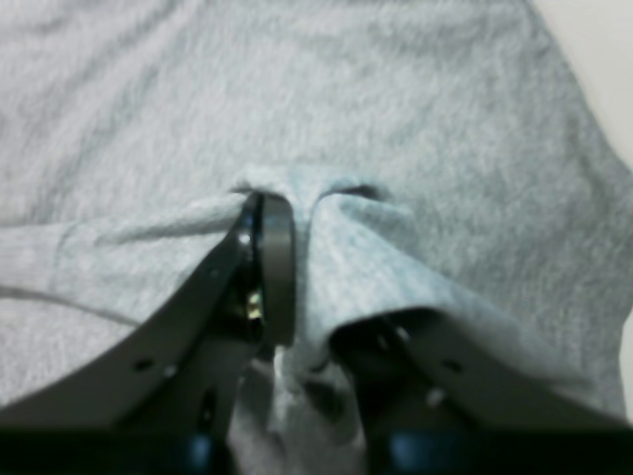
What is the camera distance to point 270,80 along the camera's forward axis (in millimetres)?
209

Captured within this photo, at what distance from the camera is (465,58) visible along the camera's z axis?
205 mm

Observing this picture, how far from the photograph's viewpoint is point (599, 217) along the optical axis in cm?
17.2

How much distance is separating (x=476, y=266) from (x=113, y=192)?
7.54 inches

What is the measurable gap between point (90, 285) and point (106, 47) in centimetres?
15.1

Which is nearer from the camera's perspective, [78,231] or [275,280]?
[275,280]

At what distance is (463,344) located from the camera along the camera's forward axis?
0.215 ft

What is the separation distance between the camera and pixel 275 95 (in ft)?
0.678

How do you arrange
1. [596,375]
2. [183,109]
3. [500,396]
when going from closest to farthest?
[500,396] → [596,375] → [183,109]

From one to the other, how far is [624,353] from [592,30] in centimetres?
17.5

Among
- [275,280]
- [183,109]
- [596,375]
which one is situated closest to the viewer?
[275,280]

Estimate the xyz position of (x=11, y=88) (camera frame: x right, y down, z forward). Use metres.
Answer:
(-0.186, -0.091, 0.220)

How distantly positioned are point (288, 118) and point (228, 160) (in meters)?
0.041

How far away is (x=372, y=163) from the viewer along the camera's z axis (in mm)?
191

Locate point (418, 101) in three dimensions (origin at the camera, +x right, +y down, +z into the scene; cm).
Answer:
(5.7, -7.6, 20.0)

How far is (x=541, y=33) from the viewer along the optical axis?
20.4 centimetres

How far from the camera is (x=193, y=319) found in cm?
7.0

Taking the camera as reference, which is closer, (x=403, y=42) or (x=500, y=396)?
(x=500, y=396)

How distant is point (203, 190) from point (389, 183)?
98mm

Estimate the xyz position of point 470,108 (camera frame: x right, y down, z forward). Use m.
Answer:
(0.084, -0.070, 0.196)

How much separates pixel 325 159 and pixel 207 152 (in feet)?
0.215

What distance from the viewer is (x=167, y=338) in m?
0.065
